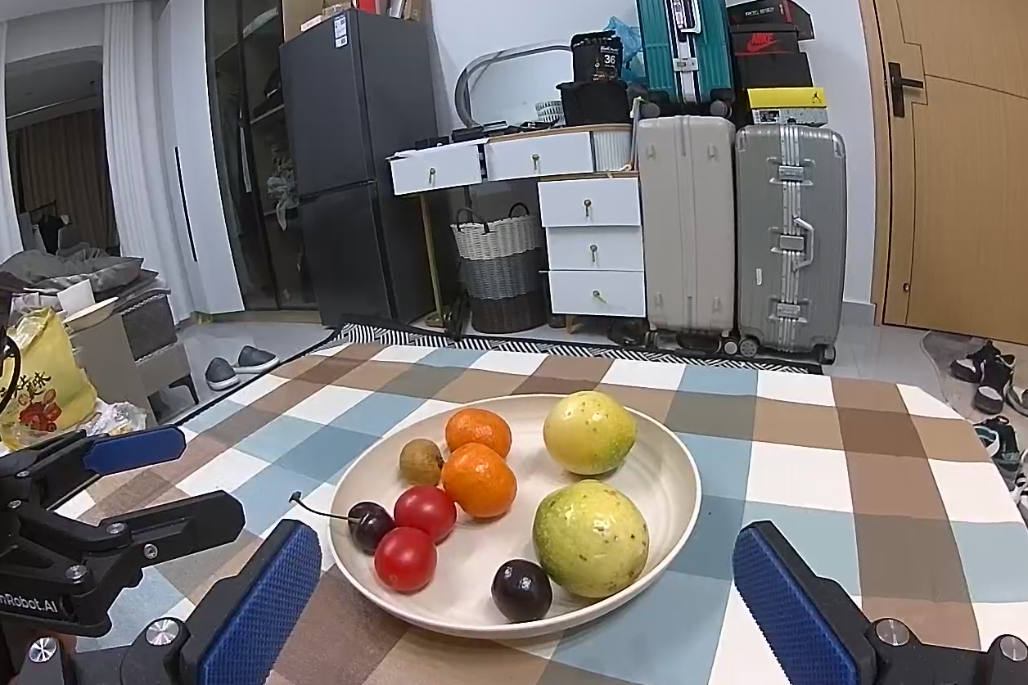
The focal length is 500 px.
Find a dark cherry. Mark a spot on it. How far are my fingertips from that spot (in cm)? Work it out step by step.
Where the fingertips would meet: pixel (531, 525), depth ≈ 12.9 cm
Dark cherry: pixel (522, 591), depth ≈ 21.0 cm
Ahead = object depth - fingertip depth = 21.0 - 12.9 = 8.1 cm
Right of the fingertips ≈ -0.3 cm
Down from the fingertips ≈ 5.4 cm
Straight-line distance = √(ahead² + right² + down²) = √(8.1² + (-0.3)² + 5.4²) = 9.7 cm
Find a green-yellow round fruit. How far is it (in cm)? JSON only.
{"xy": [590, 539], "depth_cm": 20.8}
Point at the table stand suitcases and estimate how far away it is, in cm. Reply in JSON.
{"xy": [741, 231], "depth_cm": 150.5}
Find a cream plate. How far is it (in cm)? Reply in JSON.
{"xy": [676, 476], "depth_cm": 28.8}
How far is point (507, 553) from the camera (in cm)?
26.8
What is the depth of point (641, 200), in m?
1.637
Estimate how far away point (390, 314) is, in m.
2.292
